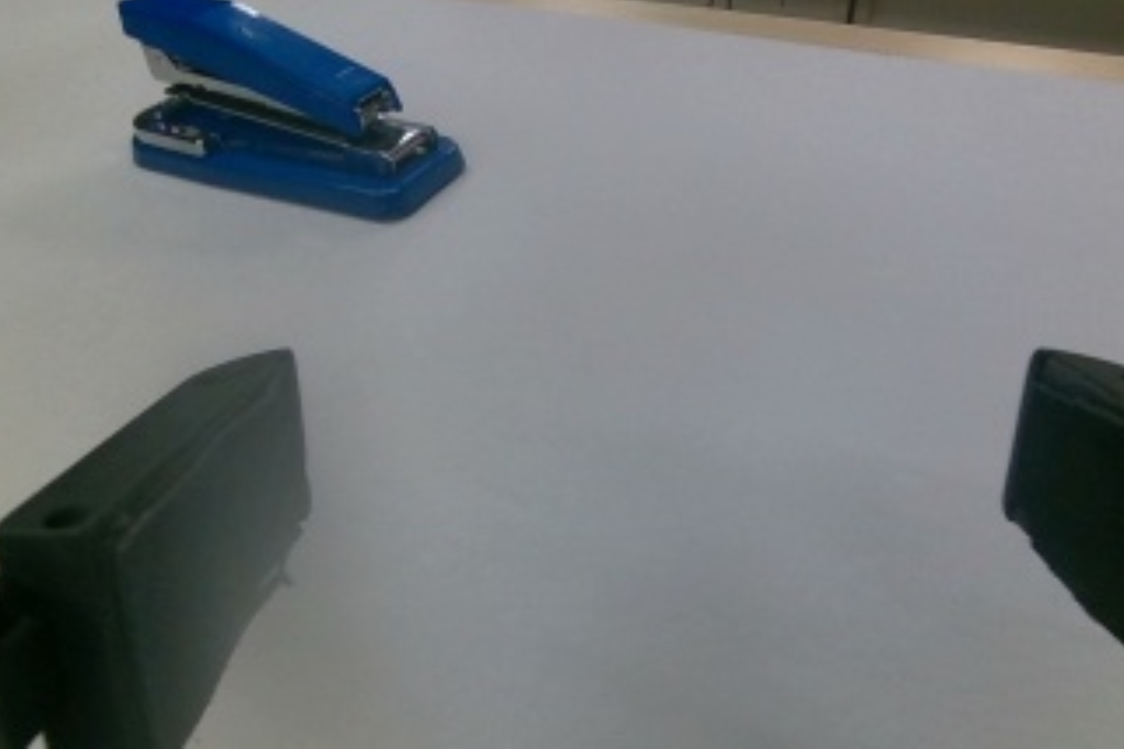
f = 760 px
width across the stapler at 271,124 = 5.7 cm
